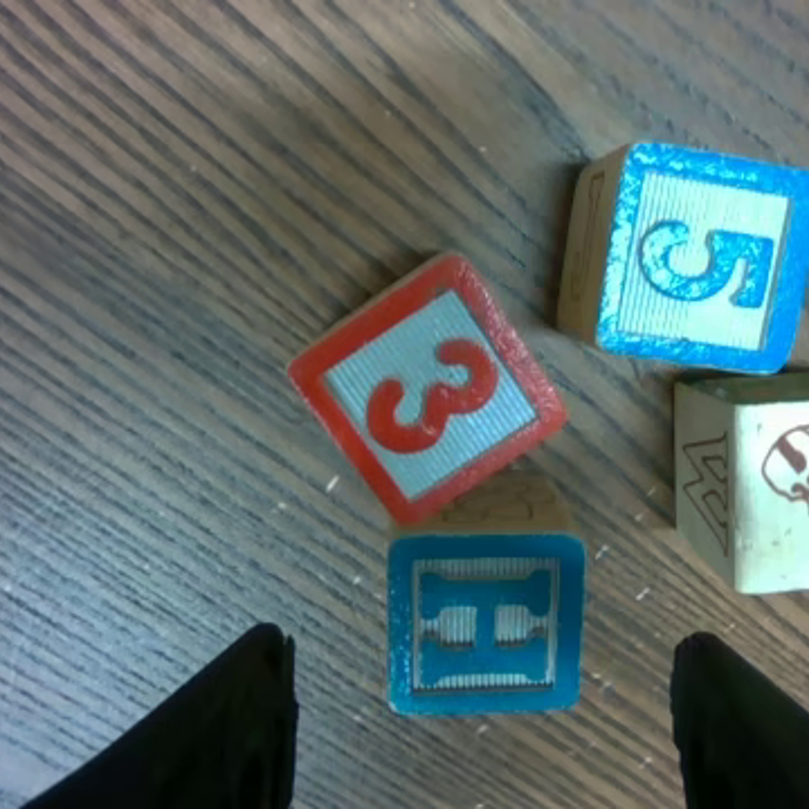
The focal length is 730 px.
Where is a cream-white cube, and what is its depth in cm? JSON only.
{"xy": [794, 464], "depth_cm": 11.2}
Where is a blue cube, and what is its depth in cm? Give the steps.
Location: (695, 221)
Opposite edges: (670, 360), (707, 152)
Apparent span = √((707 − 670)² + (360 − 152)²) = 211 px
Actual span ≈ 3.0 cm
Depth = focal length × actual span / apparent span = 730 × 3.0 / 211 = 10.4 cm
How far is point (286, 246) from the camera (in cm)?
12.6
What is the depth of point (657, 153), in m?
0.100
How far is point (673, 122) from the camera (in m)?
0.129
